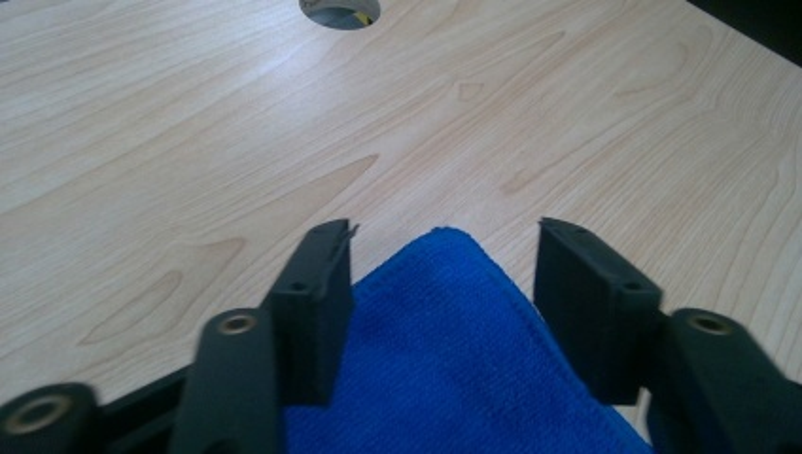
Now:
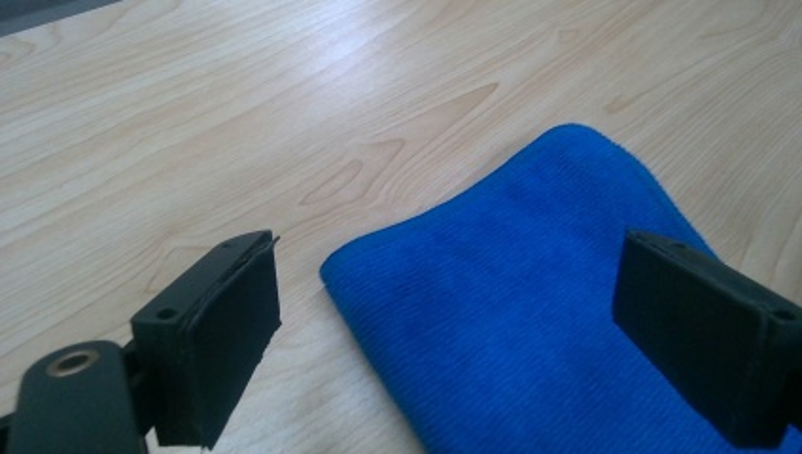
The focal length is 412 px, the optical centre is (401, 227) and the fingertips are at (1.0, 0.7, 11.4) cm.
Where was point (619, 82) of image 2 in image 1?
[523, 152]
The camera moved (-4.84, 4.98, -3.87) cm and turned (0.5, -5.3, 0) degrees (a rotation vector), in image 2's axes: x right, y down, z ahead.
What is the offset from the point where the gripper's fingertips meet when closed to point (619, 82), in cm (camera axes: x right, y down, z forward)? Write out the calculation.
In image 1: (523, 152)
Lens distortion: small
Without the rotation = (523, 152) rotated by (-0.5, 5.3, 0) degrees = (566, 153)
Shift in y = 153 - 82 = 71 px
Pixels from centre = 153 - 227 = -74 px
Depth = (focal length · move down - pixels from centre · move ahead) / shift = (412 · 4.98 - (-74) · (-3.87)) / 71 = (2051.76 - 286.38) / 71 = 1765.38 / 71 = 24.9 cm
Right of the camera = (x - centre x) · depth / focal length = (619 - 401) · 24.9 / 412 = 13.2 cm
Down from the camera = (y - centre y) · depth / focal length = (82 - 227) · 24.9 / 412 = -8.8 cm
Offset = (right, down, depth) - fingertips = (13.2, -8.8, 24.9) - (1.0, 0.7, 11.4) = (12.2, -9.5, 13.5) cm
If I closed now, would that point be between the fingertips? no
